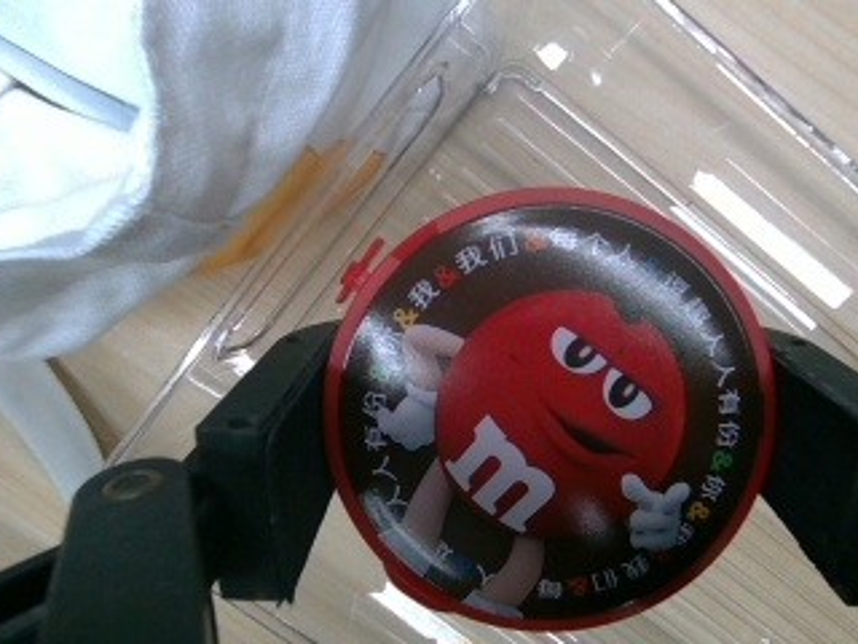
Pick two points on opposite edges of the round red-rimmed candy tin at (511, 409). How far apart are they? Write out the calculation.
Actual size: about 5.8 cm
Edge pixels: (325, 409), (773, 409)
Size in pixels = 773 - 325 = 448 px
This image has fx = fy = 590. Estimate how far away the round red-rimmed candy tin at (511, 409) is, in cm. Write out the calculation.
Depth = focal length * actual size / size in pixels = 590 * 5.8 / 448 = 7.6 cm
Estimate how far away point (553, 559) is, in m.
0.076
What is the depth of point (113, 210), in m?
0.081
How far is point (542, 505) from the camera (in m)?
0.075
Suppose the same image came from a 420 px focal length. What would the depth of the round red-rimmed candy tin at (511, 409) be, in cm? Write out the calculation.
Depth = focal length * actual size / size in pixels = 420 * 5.8 / 448 = 5.4 cm
